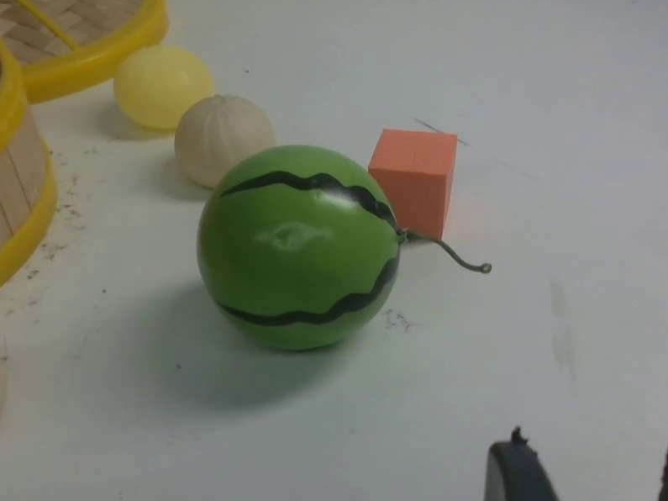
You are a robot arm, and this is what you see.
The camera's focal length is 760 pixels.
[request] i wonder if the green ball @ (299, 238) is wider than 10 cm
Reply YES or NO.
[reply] NO
